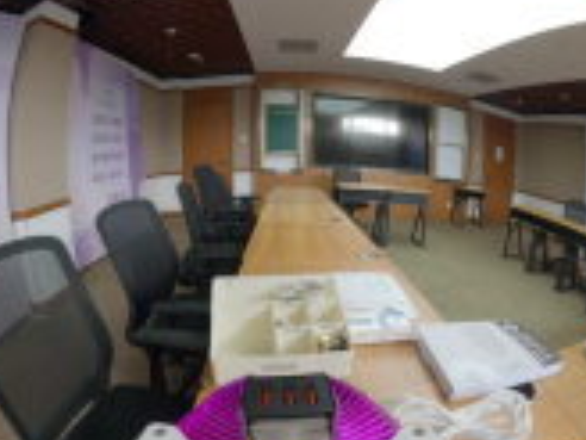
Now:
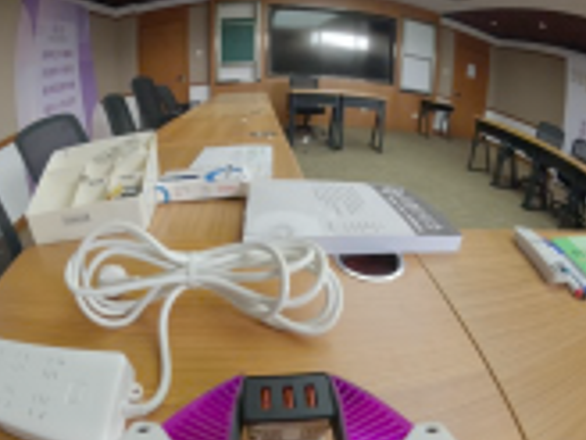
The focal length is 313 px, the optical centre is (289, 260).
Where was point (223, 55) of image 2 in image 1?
[267, 143]
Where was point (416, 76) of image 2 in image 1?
[449, 165]
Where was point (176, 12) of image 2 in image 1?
[222, 93]
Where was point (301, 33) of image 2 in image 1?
[342, 123]
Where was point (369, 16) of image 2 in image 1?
[405, 104]
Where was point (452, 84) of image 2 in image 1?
[482, 169]
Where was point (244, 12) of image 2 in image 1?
[288, 99]
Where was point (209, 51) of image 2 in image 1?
[253, 137]
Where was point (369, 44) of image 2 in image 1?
[406, 133]
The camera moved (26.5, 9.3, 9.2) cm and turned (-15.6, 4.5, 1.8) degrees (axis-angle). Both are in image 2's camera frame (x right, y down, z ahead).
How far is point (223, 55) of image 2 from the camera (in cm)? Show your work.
In image 1: (267, 143)
Lens distortion: too large to triangulate
Depth ≈ 439.9 cm
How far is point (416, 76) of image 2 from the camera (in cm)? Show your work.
In image 1: (449, 165)
Lens distortion: too large to triangulate
Depth ≈ 484.7 cm
